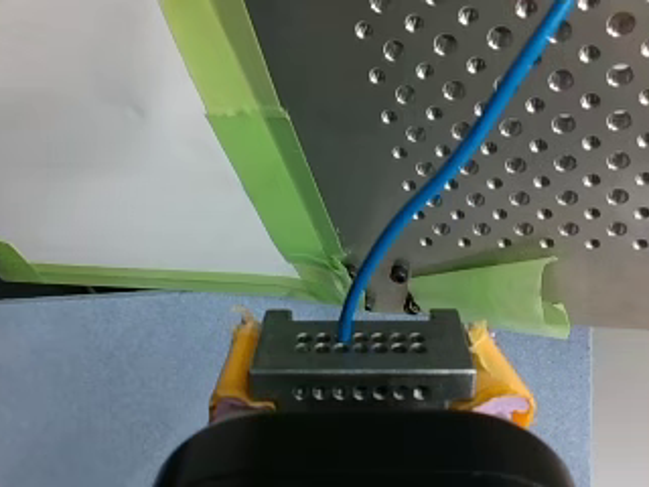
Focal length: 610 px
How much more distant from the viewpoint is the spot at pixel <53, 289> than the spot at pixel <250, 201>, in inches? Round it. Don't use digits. Six inches.
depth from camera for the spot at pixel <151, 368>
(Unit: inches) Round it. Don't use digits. Twenty inches.
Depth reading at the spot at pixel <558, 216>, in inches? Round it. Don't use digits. Eleven inches.
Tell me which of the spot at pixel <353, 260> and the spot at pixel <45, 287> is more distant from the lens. The spot at pixel <45, 287>.
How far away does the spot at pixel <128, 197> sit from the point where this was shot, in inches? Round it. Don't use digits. Fifteen inches.
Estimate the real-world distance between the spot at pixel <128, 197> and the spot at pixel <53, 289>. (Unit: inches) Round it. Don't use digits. Seven inches.
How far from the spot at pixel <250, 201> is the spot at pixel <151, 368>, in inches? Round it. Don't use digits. Nine inches.
